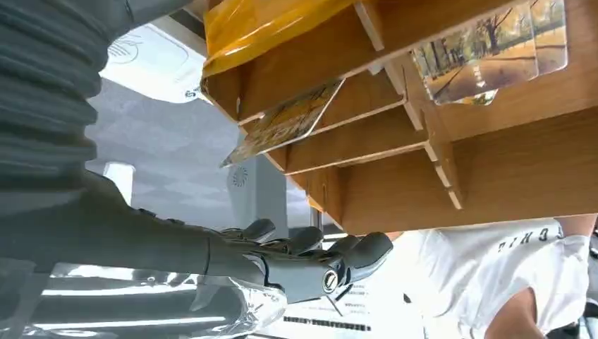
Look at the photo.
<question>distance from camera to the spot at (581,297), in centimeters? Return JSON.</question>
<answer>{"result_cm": 70.4}</answer>
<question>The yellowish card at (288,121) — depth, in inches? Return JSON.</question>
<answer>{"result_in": 5.3}</answer>
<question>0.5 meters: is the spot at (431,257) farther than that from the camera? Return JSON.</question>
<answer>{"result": true}</answer>
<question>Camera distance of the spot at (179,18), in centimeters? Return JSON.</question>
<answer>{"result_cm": 18.5}</answer>
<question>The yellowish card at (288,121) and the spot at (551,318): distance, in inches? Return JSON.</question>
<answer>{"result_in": 35.2}</answer>
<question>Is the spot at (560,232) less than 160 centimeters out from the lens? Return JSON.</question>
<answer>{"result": true}</answer>
